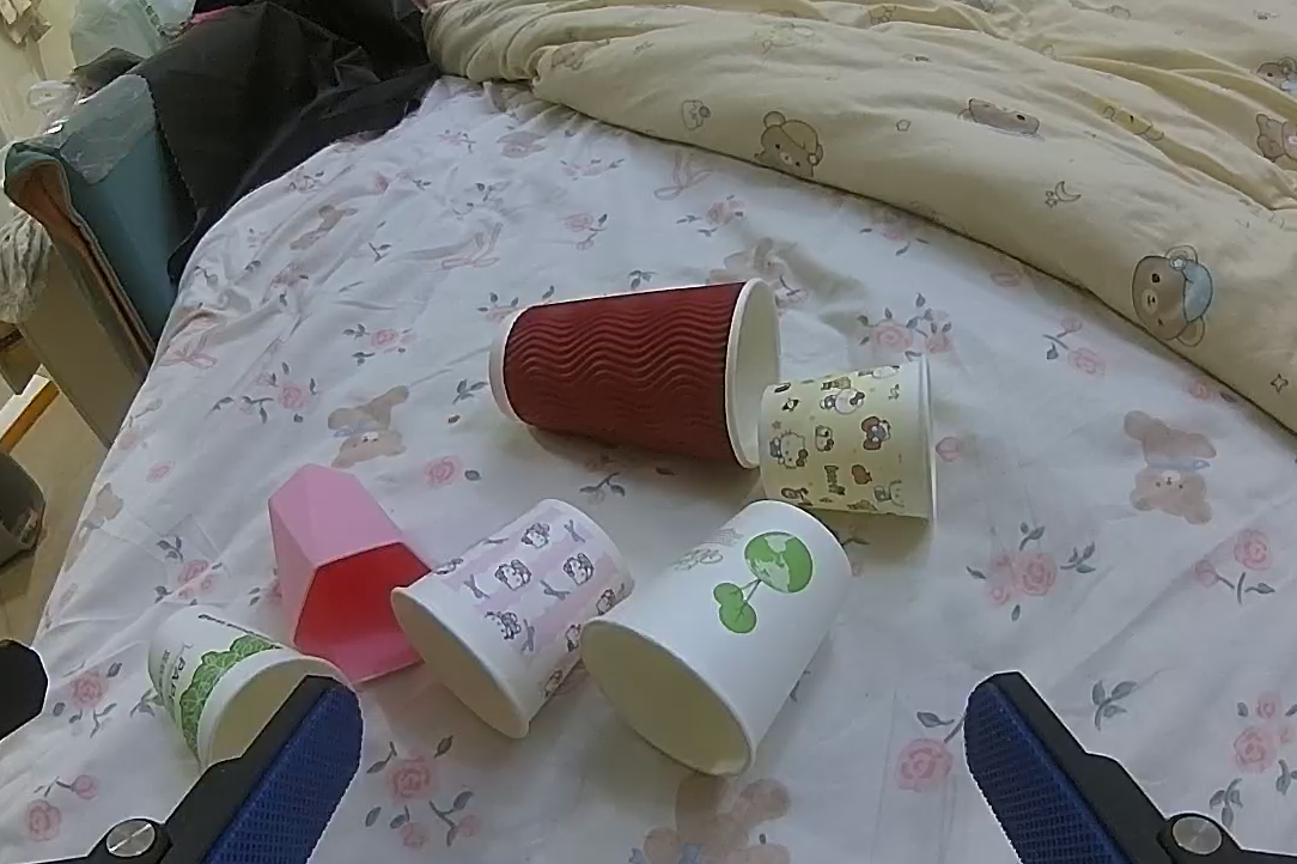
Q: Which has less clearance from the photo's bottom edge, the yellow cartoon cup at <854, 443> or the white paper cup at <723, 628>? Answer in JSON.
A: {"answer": "the white paper cup"}
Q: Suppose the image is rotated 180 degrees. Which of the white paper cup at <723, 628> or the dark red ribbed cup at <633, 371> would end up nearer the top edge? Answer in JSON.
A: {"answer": "the white paper cup"}
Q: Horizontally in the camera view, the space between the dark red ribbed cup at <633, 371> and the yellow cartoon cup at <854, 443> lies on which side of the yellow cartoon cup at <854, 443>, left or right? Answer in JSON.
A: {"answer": "left"}
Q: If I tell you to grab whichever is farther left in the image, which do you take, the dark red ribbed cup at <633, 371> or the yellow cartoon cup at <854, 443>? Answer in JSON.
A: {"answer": "the dark red ribbed cup"}
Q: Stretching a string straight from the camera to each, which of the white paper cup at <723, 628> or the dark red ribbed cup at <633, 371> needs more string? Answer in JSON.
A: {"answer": "the dark red ribbed cup"}
